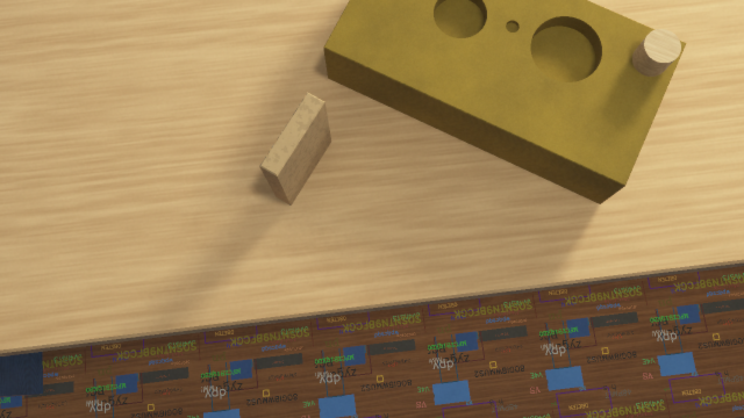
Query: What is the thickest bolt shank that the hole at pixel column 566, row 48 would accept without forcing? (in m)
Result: Roughly 0.05 m.
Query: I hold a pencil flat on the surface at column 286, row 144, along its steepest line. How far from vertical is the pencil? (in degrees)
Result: Roughly 89°.
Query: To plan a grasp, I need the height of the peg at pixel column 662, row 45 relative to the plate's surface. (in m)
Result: Roughly 0.02 m.
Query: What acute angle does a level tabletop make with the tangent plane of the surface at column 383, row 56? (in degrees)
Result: Roughly 0°.
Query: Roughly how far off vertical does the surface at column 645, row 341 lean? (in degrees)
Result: Roughly 90°.
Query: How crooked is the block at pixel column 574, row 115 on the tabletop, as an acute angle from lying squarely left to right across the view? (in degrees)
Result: Roughly 26°.
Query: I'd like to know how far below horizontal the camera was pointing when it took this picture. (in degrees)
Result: Roughly 77°.
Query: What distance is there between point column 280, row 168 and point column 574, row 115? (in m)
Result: Roughly 0.19 m.
